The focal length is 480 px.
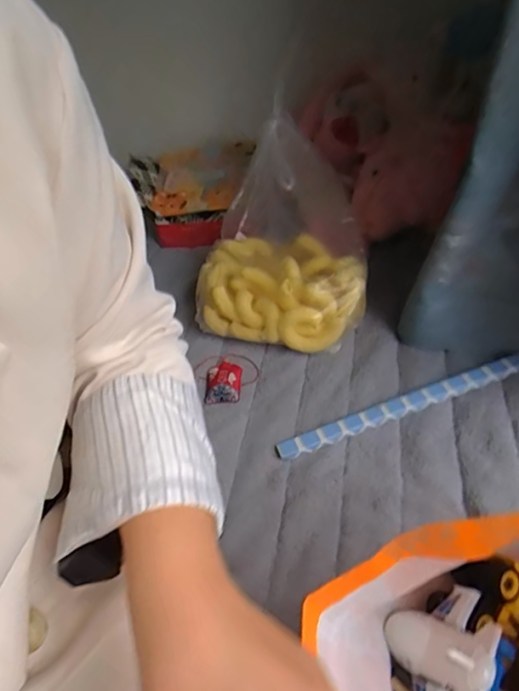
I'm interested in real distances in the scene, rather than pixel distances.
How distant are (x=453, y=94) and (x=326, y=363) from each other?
0.558m

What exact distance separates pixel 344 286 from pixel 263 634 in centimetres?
57.7

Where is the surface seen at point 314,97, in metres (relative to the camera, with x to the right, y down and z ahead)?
(0.137, -0.619, 1.193)

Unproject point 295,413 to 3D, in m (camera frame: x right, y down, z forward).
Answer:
(0.055, 0.103, 0.724)

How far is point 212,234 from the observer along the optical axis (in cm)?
100.1

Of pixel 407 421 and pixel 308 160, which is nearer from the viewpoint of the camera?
pixel 407 421

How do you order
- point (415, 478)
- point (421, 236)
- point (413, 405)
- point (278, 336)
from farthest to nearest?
point (421, 236), point (278, 336), point (413, 405), point (415, 478)

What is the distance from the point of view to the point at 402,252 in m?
0.884

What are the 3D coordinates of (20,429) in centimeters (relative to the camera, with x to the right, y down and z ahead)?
(-9.4, 3.3, 18.6)

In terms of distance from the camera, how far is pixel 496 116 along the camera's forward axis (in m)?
0.524

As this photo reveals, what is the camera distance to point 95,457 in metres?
0.273

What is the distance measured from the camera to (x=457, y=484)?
60.7cm

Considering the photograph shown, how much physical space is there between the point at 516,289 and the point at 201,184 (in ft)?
2.218

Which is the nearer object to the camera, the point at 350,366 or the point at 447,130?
the point at 350,366

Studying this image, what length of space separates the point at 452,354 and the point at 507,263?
0.520ft

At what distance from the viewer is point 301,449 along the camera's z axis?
0.669 m

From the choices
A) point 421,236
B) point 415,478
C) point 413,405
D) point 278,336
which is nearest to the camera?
point 415,478

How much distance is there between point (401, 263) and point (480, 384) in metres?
0.280

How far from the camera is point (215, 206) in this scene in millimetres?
1010

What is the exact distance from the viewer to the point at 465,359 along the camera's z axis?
0.755m

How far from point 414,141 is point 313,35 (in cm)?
32.3

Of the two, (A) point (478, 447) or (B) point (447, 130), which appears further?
(B) point (447, 130)

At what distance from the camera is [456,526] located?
32.1 centimetres
